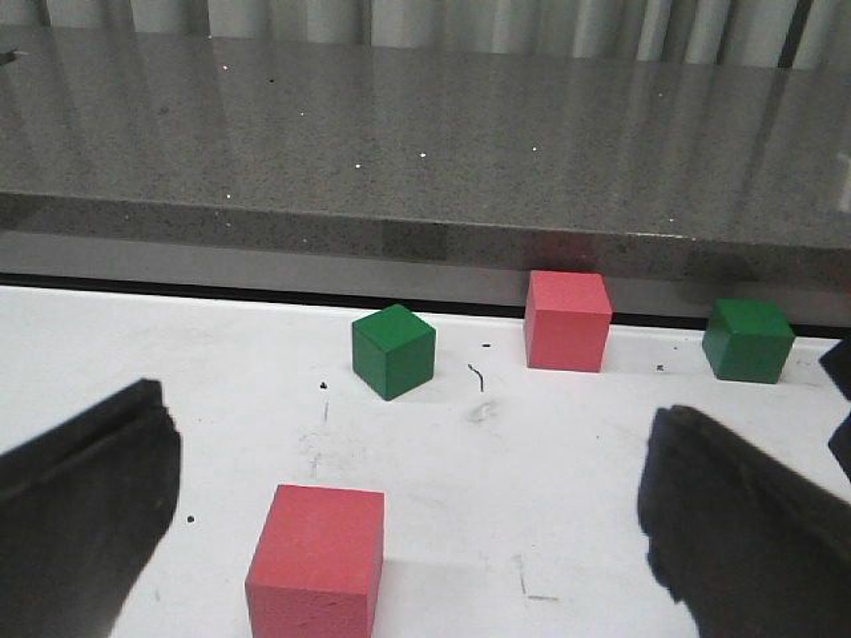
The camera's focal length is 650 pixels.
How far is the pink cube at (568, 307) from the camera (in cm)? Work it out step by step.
Actual span ≈ 8.0 cm
Endpoints: (564, 368), (571, 273)
Span in the image = sqrt((571 - 564)^2 + (368 - 273)^2) = 95 px
Distance = focal length * actual span / span in the image = 650 * 8.0 / 95 = 54.7 cm
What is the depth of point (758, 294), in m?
0.57
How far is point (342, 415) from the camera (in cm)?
48.6
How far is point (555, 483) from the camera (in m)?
0.44
